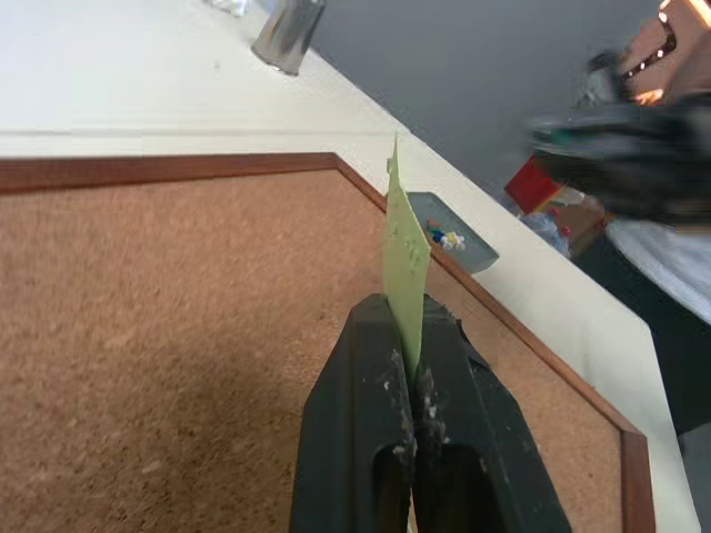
How far into the scene is the small dark grey tray near (473, 245), counting from the camera in inches? -> 16 inches
How far into the scene is the point at (22, 460), counting from the camera in inches? -> 4 inches
How far into the scene is the point at (281, 48), counting from the camera in inches? -> 19 inches
How far into the scene is the point at (432, 232), counting from the camera in inches? -> 14 inches
